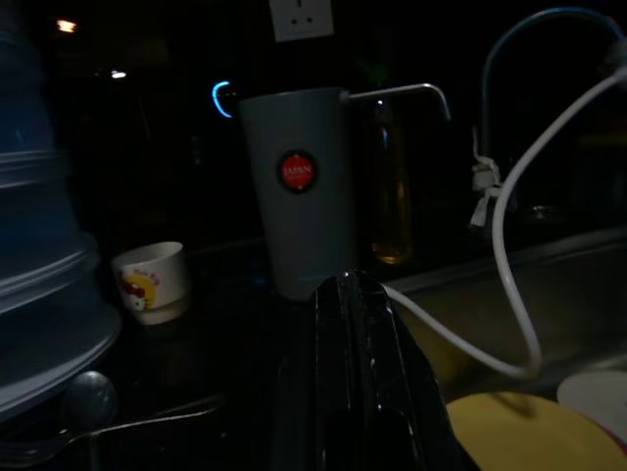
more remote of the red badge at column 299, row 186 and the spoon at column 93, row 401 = The red badge
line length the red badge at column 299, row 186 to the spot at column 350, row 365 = 368mm
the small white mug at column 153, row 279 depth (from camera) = 447mm
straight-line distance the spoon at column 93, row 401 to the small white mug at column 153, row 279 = 146mm
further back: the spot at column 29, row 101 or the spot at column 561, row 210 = The spot at column 561, row 210
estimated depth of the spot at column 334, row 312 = 83mm
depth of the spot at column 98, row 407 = 328mm
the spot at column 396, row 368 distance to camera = 69mm
